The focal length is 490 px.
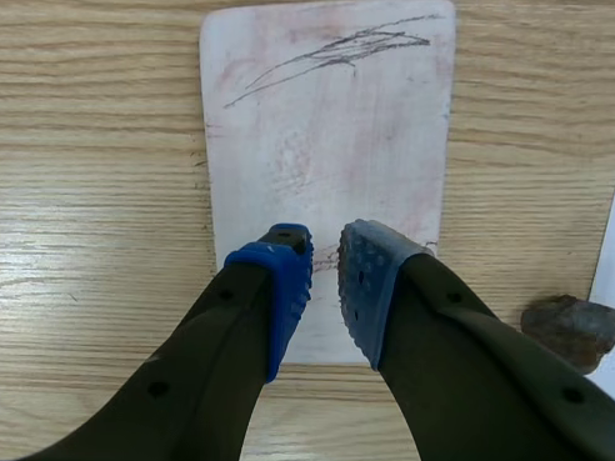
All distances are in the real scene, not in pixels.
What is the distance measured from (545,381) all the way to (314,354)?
7.2 centimetres

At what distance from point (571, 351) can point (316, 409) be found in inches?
3.13

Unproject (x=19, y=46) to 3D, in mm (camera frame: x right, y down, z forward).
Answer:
(-75, -48, 124)

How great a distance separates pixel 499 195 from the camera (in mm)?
137

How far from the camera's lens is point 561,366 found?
8.5 cm

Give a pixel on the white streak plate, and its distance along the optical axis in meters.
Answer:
(326, 121), 0.116 meters

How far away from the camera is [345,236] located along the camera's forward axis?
0.416ft

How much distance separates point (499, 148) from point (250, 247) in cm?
7.0

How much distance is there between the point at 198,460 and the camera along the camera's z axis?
7.6 centimetres

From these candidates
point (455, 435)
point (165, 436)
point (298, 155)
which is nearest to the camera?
point (165, 436)

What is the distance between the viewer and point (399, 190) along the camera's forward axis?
12.2cm

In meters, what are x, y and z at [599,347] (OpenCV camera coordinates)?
(0.082, 0.033, 0.141)

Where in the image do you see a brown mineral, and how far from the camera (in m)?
(570, 330), 0.140 m

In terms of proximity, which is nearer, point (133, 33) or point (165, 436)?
point (165, 436)

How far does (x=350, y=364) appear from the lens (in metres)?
0.16

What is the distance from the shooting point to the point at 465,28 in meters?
0.12

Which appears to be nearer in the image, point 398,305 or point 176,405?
point 176,405

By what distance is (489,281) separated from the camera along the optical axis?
14.6cm

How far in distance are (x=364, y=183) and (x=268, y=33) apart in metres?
0.04
